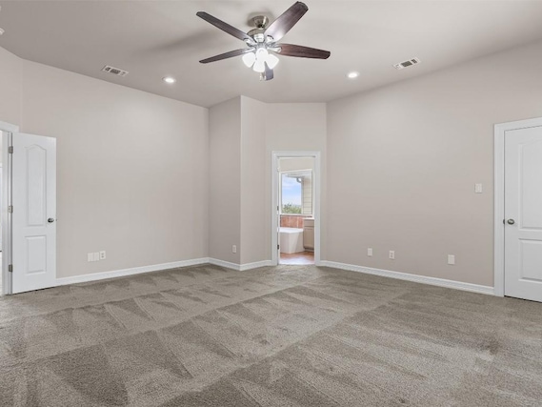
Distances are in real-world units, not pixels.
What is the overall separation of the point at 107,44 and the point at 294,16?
8.13ft

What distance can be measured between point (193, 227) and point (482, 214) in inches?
184

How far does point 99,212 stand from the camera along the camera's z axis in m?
4.89

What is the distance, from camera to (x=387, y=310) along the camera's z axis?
3553mm

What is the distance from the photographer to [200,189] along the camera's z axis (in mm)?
6196

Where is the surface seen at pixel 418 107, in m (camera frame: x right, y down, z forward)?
(2.22, -1.45, 4.81)

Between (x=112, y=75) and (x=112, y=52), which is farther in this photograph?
(x=112, y=75)

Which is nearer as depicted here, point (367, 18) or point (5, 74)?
point (367, 18)

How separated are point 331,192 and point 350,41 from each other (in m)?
2.77

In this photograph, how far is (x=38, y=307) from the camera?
354cm

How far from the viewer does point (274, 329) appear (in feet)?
9.77

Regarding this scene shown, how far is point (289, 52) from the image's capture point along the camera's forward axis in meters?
3.26

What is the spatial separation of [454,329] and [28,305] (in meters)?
4.57

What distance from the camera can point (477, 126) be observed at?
426 centimetres

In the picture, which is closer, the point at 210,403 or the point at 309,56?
the point at 210,403

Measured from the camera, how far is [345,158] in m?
5.75

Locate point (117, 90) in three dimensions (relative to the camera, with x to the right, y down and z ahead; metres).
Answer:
(-2.47, -1.83, 5.08)

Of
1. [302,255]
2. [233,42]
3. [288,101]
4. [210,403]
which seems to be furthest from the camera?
[302,255]

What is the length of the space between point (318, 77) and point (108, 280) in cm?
443

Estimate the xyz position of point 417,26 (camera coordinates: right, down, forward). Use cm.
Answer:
(158, -191, 344)

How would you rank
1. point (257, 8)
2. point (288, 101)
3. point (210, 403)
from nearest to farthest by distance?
point (210, 403) → point (257, 8) → point (288, 101)

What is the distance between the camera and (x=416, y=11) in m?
3.18

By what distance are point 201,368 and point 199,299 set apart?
1.64 m
